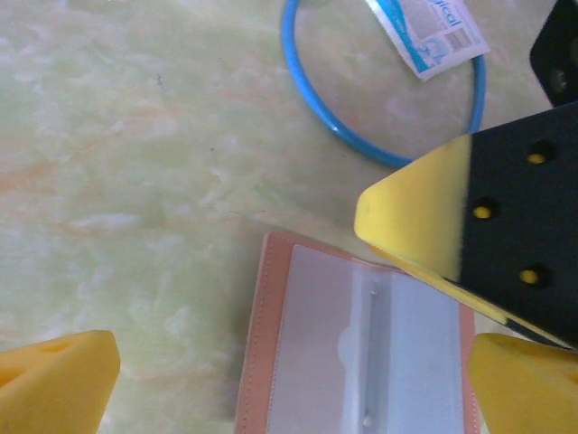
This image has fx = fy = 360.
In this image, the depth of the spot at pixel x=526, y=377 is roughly 70 mm.
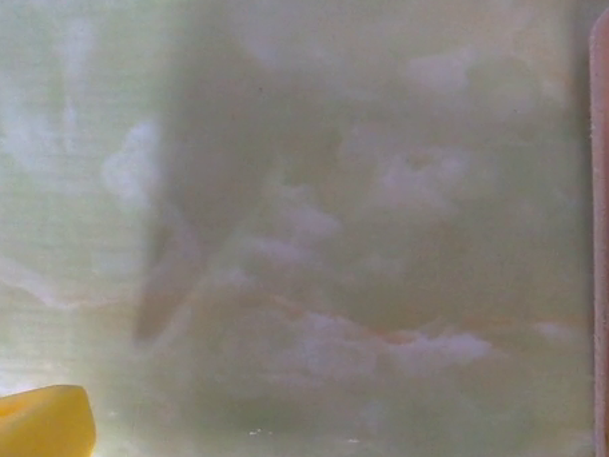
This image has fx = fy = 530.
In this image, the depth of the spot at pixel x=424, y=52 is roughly 86 mm.
